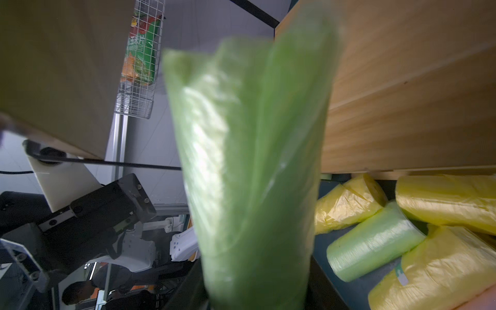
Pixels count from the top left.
### Were the yellow roll @ <455, 200> exchanged with an item placed at the very middle of the picture, in which direction, right or left, would the item be carried?
(1) left
(2) right
2

### Gust hitting the lime green roll @ <386, 236> on its outward-facing side: would it move right or left in the photo?
(1) right
(2) left
2

